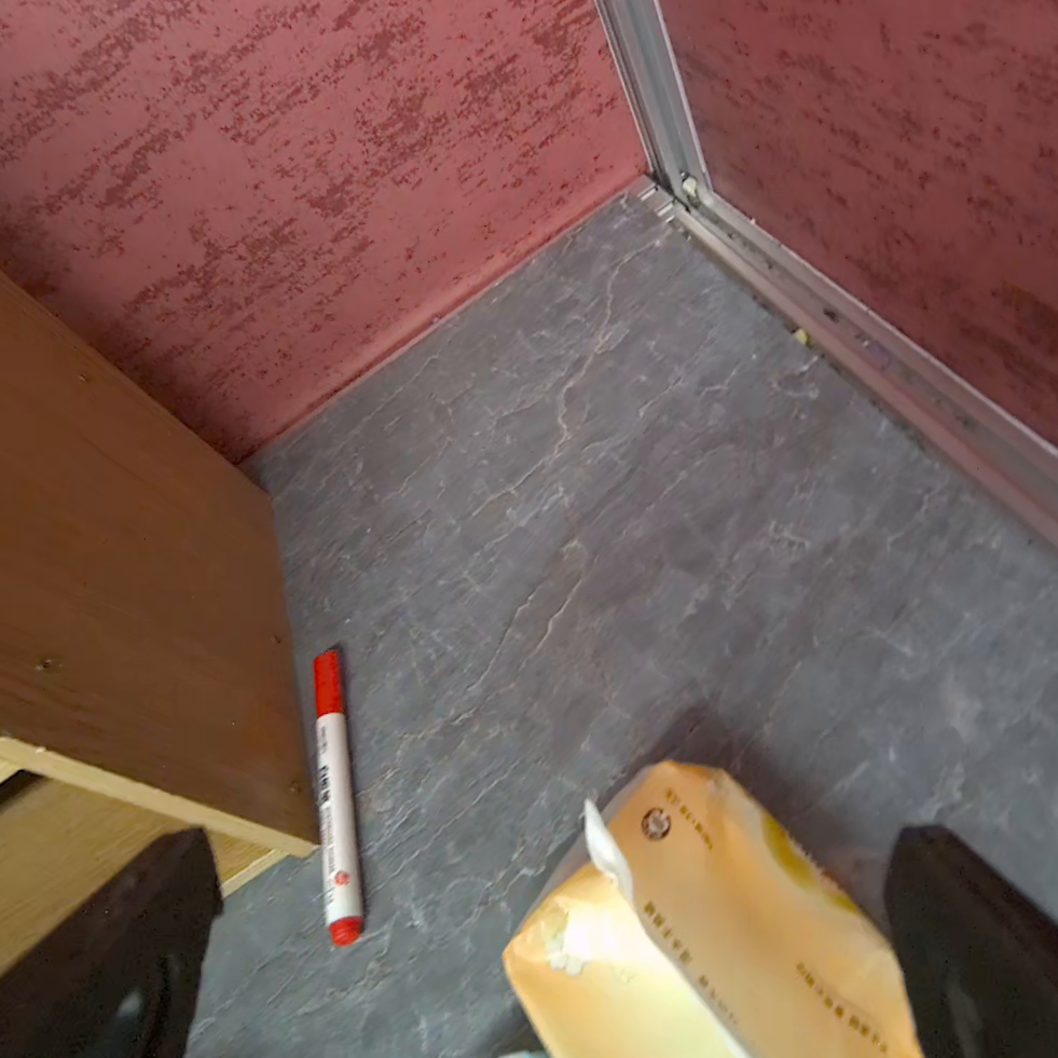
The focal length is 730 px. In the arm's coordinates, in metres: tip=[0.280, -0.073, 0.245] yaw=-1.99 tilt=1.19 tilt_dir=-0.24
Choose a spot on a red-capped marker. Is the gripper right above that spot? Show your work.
Red-capped marker: pixel (332, 732)
Where the gripper would land: (797, 1015)
Gap right in the image: about -0.225 m
Gap up in the image: about 0.125 m
Image right, in the arm's axes = (cos(yaw), sin(yaw)) = (cos(-1.99), sin(-1.99)) = (-0.407, -0.913)
Image up, in the arm's axes = (-sin(yaw), cos(yaw)) = (0.913, -0.407)
Move = gap right * image right + gap up * image up = -0.225 * (-0.407, -0.913) + 0.125 * (0.913, -0.407) = (0.206, 0.155) m
New position = tip + move = (0.280, -0.073) + (0.206, 0.155) = (0.486, 0.082) m
Length of the move = sqrt(0.206^2 + 0.155^2) = 0.258 m
Lined up (within 0.02 m)? 0.258 >= 0.02, so no
